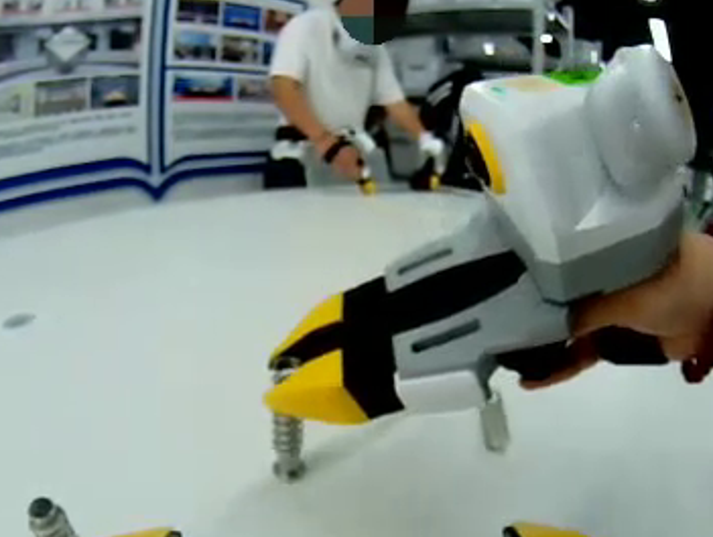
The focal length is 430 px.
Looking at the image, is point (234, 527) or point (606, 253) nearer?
point (606, 253)

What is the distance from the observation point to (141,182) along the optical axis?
2063 mm

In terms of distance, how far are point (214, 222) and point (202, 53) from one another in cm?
177.9

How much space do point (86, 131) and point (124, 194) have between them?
16.24 inches

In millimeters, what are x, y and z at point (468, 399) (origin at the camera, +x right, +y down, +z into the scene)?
(40, 45, 142)

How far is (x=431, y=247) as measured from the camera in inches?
7.96

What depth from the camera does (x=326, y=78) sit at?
56.68 inches

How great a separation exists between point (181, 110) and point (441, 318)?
2.345 m

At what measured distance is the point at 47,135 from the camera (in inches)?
62.85

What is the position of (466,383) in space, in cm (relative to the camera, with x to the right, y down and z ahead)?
(3.7, 3.8, 13.8)

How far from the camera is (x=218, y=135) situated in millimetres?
2343

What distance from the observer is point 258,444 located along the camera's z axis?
0.233m

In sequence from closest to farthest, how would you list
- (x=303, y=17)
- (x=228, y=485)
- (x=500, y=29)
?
1. (x=228, y=485)
2. (x=303, y=17)
3. (x=500, y=29)

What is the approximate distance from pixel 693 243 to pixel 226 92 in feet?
8.356

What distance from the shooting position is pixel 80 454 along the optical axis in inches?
7.88

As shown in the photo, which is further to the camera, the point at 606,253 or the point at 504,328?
the point at 504,328

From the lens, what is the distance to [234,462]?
0.215 meters

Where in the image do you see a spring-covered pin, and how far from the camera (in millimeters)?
[51, 533], 100 millimeters
